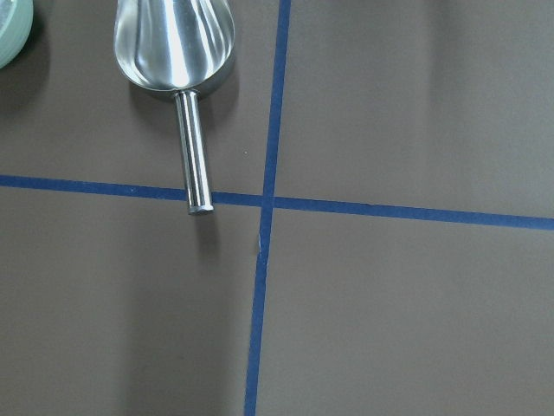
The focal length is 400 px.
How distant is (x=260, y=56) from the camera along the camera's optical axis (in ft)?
1.167

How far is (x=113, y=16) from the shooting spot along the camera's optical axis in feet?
1.180

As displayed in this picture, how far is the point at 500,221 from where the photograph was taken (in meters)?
0.345

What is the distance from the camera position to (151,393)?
0.339 meters

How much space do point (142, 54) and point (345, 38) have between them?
6.91 inches

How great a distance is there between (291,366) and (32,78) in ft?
1.117

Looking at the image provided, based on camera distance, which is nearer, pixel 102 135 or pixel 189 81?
pixel 189 81

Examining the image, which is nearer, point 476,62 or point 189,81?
point 189,81

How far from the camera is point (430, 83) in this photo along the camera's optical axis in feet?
1.157

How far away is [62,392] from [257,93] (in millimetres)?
307

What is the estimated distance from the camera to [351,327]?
1.117 ft

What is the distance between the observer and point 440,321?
34.0cm

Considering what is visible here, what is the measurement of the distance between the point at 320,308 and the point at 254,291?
0.192 ft

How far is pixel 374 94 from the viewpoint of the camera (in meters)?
0.353

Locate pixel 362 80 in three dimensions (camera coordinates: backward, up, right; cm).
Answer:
(-35.4, 11.2, 7.4)

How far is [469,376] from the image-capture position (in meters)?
0.337

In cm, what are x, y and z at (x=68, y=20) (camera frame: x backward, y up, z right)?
(-36.0, 16.8, -18.9)

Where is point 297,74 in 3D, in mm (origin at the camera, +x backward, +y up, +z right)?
(-355, 117, 17)

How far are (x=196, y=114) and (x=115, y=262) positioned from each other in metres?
0.147

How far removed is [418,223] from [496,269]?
77mm
